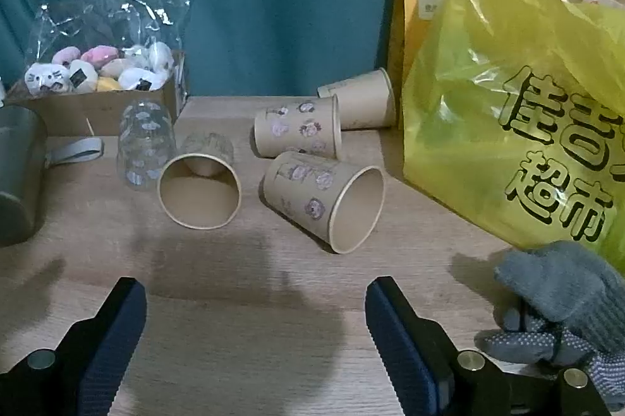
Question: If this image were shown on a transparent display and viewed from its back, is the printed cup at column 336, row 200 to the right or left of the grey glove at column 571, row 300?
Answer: right

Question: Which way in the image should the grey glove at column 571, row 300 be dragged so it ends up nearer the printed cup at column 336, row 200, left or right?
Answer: left

